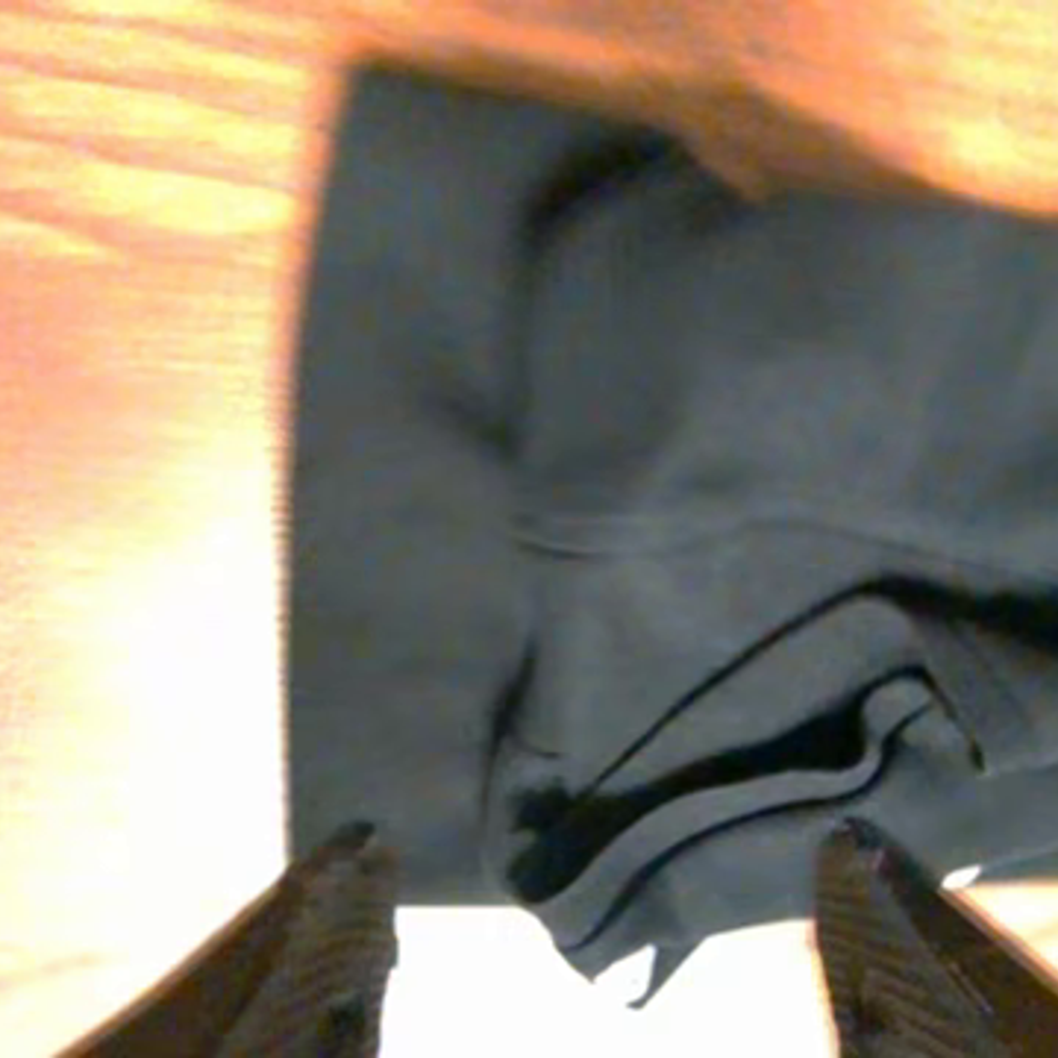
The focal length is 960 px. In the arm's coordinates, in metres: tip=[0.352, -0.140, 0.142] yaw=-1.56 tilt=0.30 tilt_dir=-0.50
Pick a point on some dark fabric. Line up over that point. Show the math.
Dark fabric: at (962, 524)
Going straight down, the gripper lands at: (511, 546)
Gap right in the image ≈ 0.121 m
Gap up in the image ≈ 0.005 m
Image right, in the arm's axes = (cos(yaw), sin(yaw)) = (cos(-1.56), sin(-1.56)) = (0.011, -1.000)
Image up, in the arm's axes = (-sin(yaw), cos(yaw)) = (1.000, 0.011)
Move = gap right × image right + gap up × image up = 0.121 × (0.011, -1.000) + 0.005 × (1.000, 0.011) = (0.006, -0.121) m
New position = tip + move = (0.352, -0.140) + (0.006, -0.121) = (0.358, -0.261) m
Distance to move = √(0.006² + (-0.121)²) = 0.121 m
Lined up to begin with (within 0.02 m)? 0.121 ≥ 0.02, so no
